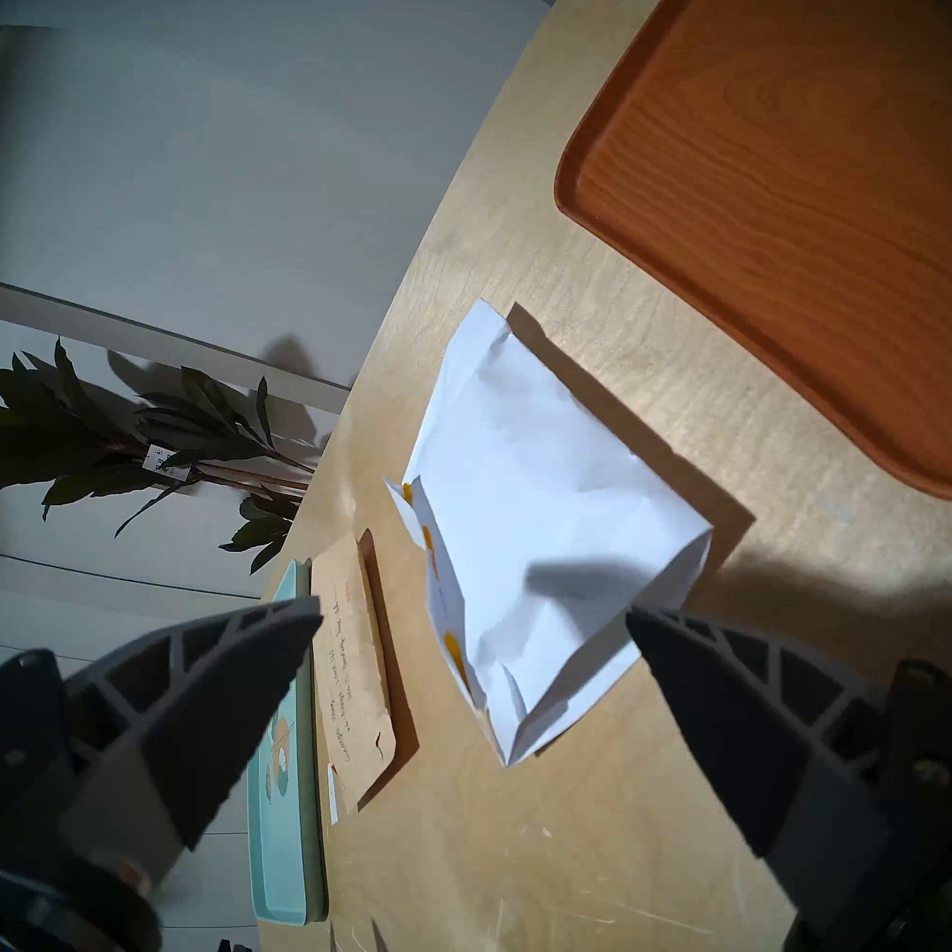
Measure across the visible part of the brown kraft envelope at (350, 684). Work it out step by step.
Actual size ≈ 17.1 cm
Edge pixels: (330, 545), (366, 791)
Size in pixels = √((366 − 330)² + (791 − 545)²) = 249 px
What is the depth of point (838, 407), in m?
0.102
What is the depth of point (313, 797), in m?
0.346
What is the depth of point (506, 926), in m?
0.153
